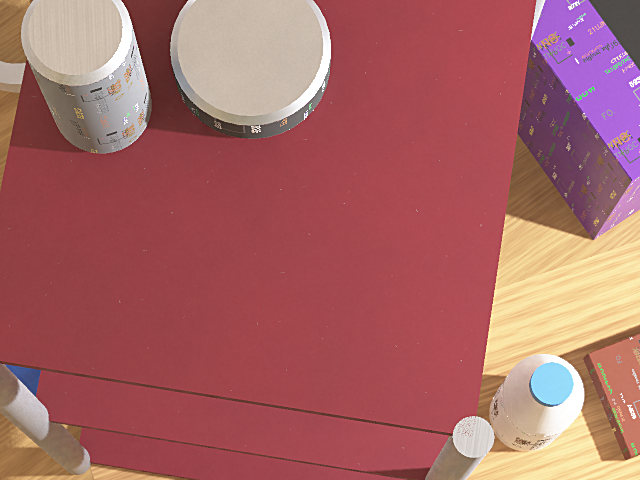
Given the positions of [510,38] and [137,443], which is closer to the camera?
[510,38]

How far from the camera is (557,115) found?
1490 millimetres

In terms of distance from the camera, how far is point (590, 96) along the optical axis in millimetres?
1431

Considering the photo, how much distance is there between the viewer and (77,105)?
988 mm

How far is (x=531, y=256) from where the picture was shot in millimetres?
1606

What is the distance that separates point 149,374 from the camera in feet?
3.469

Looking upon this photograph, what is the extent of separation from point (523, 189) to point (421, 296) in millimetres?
566

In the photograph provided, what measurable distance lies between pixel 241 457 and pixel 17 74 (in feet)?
1.165

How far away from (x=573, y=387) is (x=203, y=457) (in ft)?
0.994

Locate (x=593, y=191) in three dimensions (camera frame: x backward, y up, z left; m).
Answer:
(-1.523, 0.037, -0.207)

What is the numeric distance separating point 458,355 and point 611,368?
0.523m

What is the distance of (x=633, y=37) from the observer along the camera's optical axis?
2.442 meters

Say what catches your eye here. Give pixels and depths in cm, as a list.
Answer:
- can (88, 71): 95.3 cm

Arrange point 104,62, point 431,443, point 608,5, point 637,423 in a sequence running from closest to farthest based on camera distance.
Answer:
point 104,62
point 431,443
point 637,423
point 608,5

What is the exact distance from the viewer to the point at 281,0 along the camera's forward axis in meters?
1.065

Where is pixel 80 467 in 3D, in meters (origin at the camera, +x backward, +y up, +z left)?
(-1.532, -0.173, 0.182)

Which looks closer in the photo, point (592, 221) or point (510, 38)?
point (510, 38)

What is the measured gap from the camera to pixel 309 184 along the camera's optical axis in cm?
108.0
